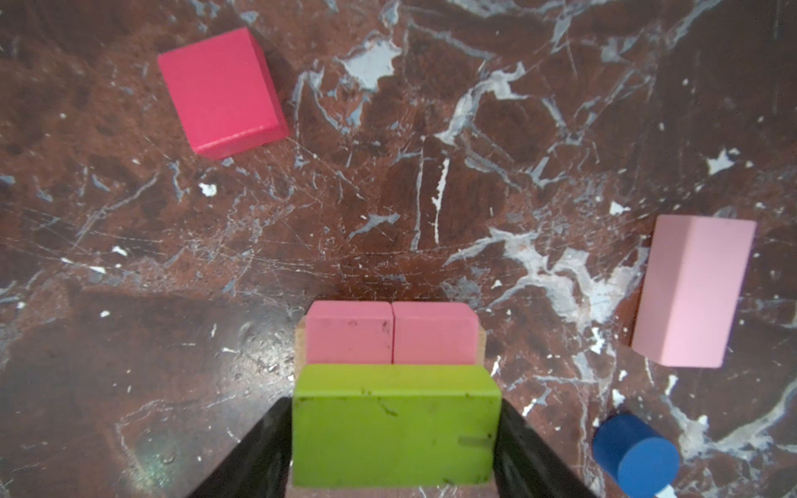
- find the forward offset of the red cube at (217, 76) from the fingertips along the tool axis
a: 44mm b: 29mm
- a
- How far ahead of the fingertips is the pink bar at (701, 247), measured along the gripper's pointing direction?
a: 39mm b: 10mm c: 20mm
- a
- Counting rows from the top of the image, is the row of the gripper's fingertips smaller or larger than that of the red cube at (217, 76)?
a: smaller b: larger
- b
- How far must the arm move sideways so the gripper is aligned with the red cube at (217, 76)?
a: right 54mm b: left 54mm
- b
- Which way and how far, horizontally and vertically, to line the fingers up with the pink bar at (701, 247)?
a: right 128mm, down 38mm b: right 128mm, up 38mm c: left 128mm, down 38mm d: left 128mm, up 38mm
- b
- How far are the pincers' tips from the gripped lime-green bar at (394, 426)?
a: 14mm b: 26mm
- a
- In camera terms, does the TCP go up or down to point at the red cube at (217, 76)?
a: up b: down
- a
